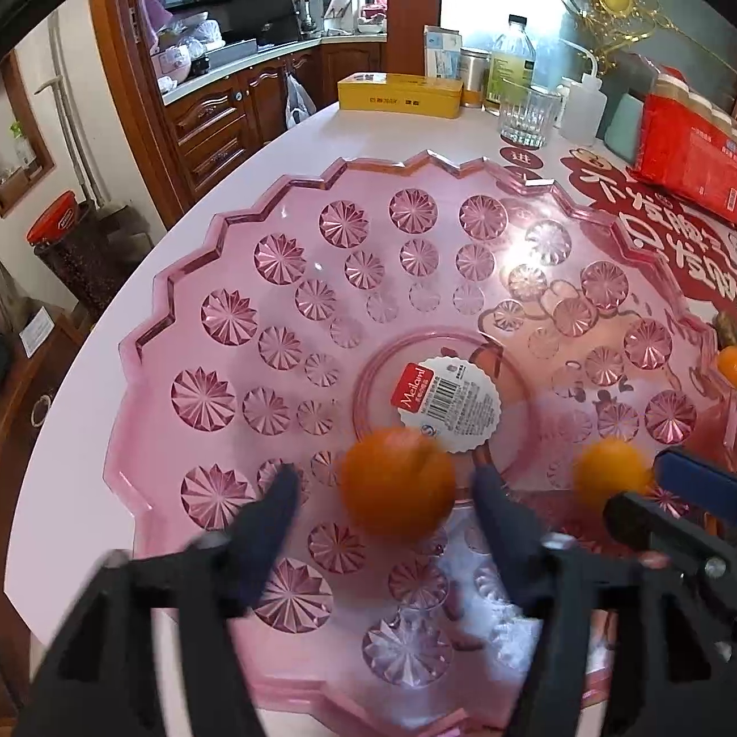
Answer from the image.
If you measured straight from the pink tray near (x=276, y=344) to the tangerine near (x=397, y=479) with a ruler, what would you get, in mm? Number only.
92
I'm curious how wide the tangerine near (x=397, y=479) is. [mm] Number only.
41
